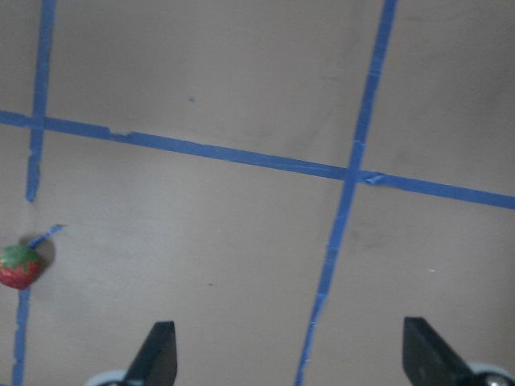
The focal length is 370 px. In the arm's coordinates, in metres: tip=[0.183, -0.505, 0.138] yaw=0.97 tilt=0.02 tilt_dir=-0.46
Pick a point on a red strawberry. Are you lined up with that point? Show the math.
Red strawberry: at (20, 263)
Spot straight below the gripper: (274, 244)
Offset right in the image: about -0.192 m
Offset up in the image: about -0.003 m
Image right, in the arm's axes = (cos(yaw), sin(yaw)) = (cos(0.97), sin(0.97)) = (0.565, 0.825)
Image up, in the arm's axes = (-sin(yaw), cos(yaw)) = (-0.825, 0.565)
Move = offset right * image right + offset up * image up = -0.192 * (0.565, 0.825) + (-0.003) * (-0.825, 0.565) = (-0.106, -0.160) m
Goal = tip + move = (0.183, -0.505) + (-0.106, -0.160) = (0.077, -0.665) m
Distance to move = sqrt((-0.106)^2 + (-0.160)^2) = 0.192 m
Lined up (within 0.02 m)? 0.192 >= 0.02, so no
